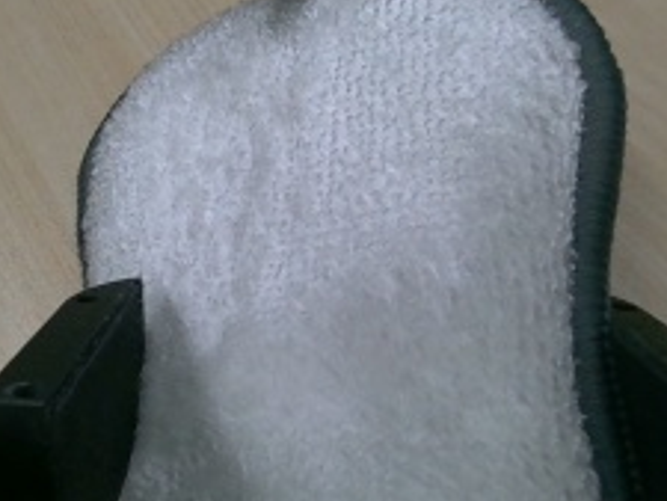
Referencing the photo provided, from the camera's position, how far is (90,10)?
156mm

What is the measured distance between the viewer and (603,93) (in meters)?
0.09

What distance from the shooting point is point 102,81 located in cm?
14.7

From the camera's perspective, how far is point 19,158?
0.14 meters

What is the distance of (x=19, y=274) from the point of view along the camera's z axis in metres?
0.13

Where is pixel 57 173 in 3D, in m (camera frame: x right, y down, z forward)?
(-0.060, -0.017, 0.137)

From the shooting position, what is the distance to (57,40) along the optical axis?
0.15 meters

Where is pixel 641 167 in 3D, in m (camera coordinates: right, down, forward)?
(0.061, -0.016, 0.135)

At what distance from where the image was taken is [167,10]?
15.5cm

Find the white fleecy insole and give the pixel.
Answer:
[366, 289]

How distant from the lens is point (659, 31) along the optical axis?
0.15m

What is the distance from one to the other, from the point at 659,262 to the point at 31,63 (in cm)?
14.3
